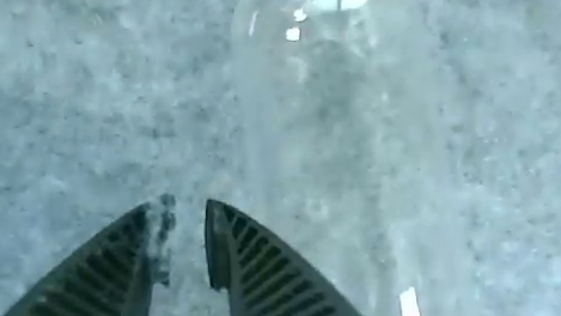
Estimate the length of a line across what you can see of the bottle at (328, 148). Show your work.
True span ≈ 5.4 cm
Edges: (247, 159), (448, 133)
Span in pixels = √((448 − 247)² + (159 − 133)²) = 203 px
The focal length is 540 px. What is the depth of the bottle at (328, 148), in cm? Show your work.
Distance from the camera = focal length × true span / span in pixels = 540 × 5.4 / 203 = 14.4 cm
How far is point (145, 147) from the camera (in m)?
0.132
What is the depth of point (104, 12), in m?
0.134
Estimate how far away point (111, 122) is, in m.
0.132
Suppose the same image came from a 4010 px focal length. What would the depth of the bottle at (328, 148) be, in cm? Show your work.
Distance from the camera = focal length × true span / span in pixels = 4010 × 5.4 / 203 = 106.7 cm
